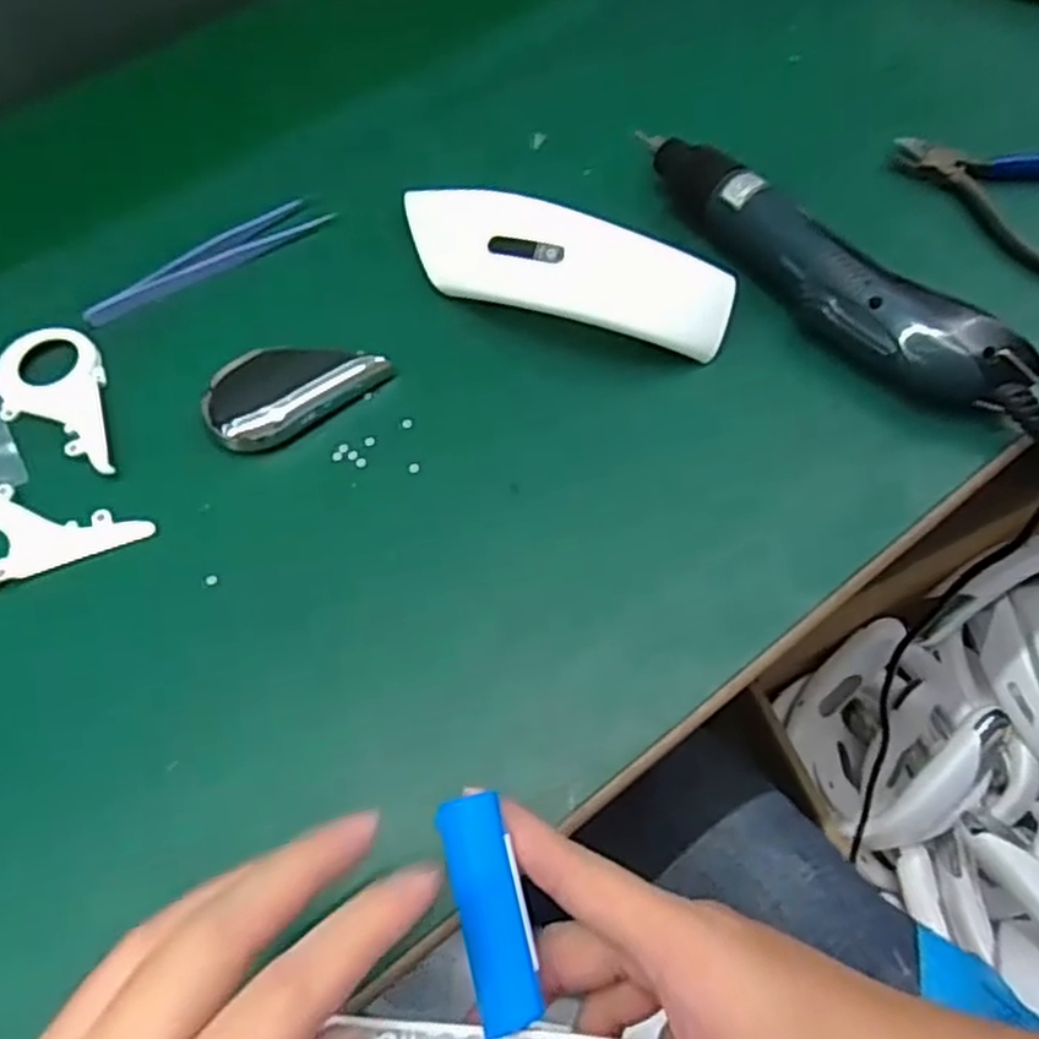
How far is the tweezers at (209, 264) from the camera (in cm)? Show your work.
Edge pixels: (86, 322), (326, 213)
True size parallel to the image plane ≈ 13.1 cm
Size in pixels = √((326 - 86)² + (322 - 213)²) = 264 px
Focal length ≈ 870 px
Distance from the camera = focal length × true size / size in pixels = 870 × 13.1 / 264 = 43.2 cm
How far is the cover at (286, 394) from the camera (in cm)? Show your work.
Edge pixels: (226, 449), (380, 354)
True size parallel to the image plane ≈ 8.3 cm
Size in pixels = √((380 - 226)² + (449 - 354)²) = 181 px
Distance from the camera = focal length × true size / size in pixels = 870 × 8.3 / 181 = 39.9 cm
